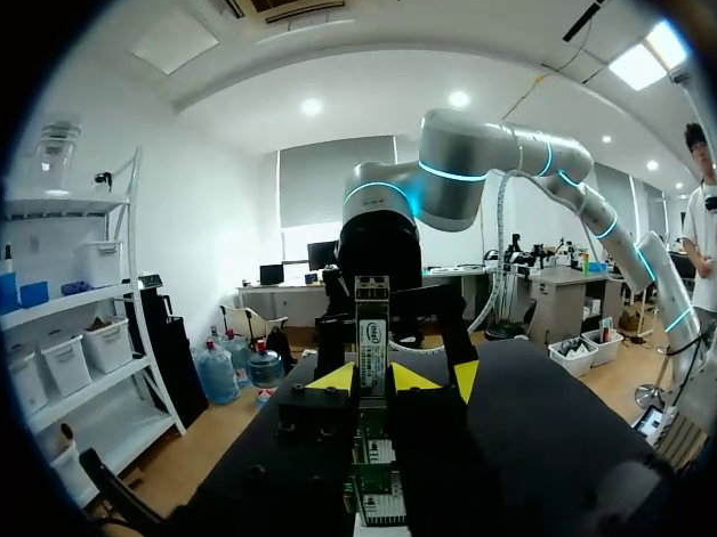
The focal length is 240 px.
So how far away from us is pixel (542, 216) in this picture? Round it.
Roughly 100 in from the viewpoint.
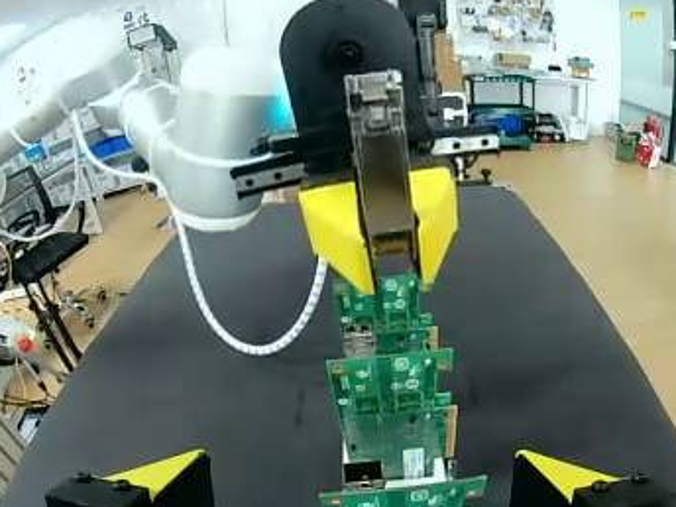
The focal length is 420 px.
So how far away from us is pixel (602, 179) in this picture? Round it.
Roughly 108 in from the viewpoint.
